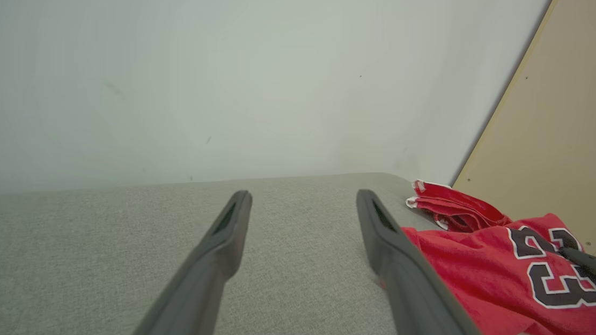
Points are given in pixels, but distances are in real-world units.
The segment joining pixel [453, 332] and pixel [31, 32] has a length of 55cm.
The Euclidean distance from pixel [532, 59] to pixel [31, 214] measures 141cm.
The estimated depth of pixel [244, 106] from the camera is 58cm.
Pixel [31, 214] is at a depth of 25cm.
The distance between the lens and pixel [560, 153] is 91cm.
